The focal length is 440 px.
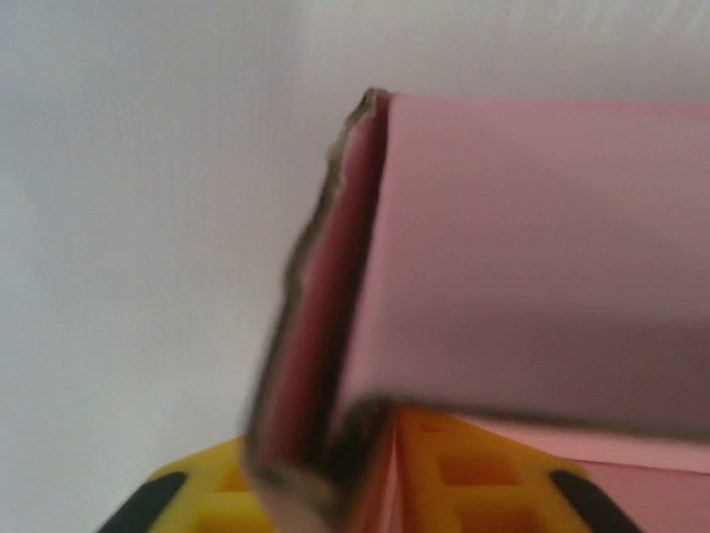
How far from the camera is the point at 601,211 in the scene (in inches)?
3.50

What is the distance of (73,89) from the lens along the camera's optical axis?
0.114 meters

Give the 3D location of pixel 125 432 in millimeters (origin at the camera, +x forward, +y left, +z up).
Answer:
(190, 99, -73)

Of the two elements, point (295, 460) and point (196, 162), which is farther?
point (196, 162)

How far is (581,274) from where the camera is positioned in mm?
91

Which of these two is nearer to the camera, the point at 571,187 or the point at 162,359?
the point at 571,187

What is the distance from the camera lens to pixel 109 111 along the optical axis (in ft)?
0.375

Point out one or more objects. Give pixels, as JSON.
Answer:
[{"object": "blurred upright card wall", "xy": [333, 333]}]

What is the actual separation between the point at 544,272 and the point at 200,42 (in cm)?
9.2

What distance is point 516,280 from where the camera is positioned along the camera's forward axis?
0.293 ft

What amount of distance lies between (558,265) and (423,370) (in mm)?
36

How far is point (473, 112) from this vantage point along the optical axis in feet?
0.297

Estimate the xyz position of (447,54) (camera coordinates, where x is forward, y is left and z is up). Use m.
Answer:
(0.088, -0.020, 0.043)

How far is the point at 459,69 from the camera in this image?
0.089 m

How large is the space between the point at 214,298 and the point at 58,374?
0.099 m

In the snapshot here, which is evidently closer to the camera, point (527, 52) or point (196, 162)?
point (527, 52)

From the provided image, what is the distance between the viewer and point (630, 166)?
0.285 ft

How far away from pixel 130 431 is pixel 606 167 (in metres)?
0.202
